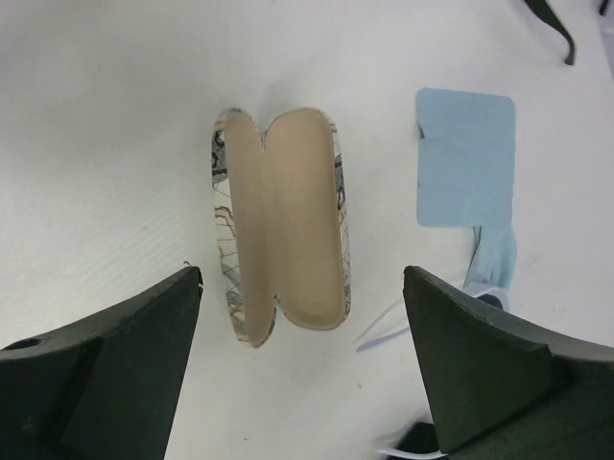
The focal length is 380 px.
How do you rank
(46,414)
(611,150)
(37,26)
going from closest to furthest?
(46,414) < (37,26) < (611,150)

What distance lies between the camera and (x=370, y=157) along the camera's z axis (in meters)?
0.324

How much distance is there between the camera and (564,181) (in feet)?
1.449

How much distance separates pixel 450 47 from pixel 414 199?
150 millimetres

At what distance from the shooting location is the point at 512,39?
0.387 meters

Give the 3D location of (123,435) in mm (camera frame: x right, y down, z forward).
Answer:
(-43, 47, 86)

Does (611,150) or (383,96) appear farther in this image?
(611,150)

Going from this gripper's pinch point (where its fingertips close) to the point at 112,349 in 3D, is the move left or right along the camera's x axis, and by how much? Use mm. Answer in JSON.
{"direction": "left", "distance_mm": 40}

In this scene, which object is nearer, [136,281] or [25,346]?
[25,346]

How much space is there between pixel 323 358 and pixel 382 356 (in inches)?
2.44

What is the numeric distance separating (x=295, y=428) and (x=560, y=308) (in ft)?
1.183

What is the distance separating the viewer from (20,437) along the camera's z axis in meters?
0.059

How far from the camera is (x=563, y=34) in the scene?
15.09 inches

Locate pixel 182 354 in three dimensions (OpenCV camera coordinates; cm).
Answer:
(-4.2, 4.2, 12.7)

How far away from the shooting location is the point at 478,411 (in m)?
0.087

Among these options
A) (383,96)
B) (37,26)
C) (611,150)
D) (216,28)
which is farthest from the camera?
(611,150)

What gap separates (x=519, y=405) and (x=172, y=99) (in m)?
0.256

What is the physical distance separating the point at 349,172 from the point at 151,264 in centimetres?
17.1

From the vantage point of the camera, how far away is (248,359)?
0.955 feet

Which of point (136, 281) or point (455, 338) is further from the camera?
point (136, 281)

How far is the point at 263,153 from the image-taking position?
26.0cm

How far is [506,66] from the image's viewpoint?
1.264 feet

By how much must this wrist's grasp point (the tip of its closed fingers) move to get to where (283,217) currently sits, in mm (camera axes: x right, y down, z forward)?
(-14, -27, 108)

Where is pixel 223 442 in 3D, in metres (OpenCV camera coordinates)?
(-0.065, 0.164, 0.288)

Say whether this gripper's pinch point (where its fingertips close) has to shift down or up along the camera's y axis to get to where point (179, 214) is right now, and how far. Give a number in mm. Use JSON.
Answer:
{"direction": "up", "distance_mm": 29}

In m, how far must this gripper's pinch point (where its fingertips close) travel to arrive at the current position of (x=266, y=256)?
0.113

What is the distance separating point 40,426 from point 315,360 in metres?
0.271
